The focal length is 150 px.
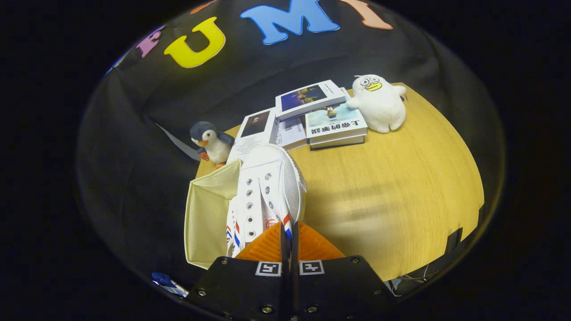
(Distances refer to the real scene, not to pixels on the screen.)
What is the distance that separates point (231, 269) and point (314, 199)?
32.4 cm

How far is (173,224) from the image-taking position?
2.167 feet

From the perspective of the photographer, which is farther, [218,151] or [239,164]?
[218,151]

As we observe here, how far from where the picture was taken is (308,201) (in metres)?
0.372

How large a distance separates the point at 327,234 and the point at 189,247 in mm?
342

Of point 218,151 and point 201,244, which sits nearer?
point 201,244

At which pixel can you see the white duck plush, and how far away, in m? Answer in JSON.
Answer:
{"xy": [378, 103], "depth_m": 0.305}

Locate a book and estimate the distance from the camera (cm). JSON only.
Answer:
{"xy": [335, 125], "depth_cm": 37.4}

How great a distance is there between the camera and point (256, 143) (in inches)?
18.59

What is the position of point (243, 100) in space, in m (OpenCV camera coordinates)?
(-0.250, -0.411, 0.697)

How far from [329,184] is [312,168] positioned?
0.253 feet

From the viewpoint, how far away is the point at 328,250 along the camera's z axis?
87 mm

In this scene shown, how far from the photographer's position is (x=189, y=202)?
31.2cm

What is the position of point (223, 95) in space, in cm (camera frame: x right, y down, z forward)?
(-35.6, -43.8, 64.7)

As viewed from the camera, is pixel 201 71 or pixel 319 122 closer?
pixel 319 122

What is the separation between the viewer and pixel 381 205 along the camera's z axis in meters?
0.284

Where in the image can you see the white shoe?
(267, 187)

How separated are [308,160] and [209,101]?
68.3 cm

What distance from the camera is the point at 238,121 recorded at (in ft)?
2.682

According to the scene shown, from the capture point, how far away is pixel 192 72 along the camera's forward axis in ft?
1.531
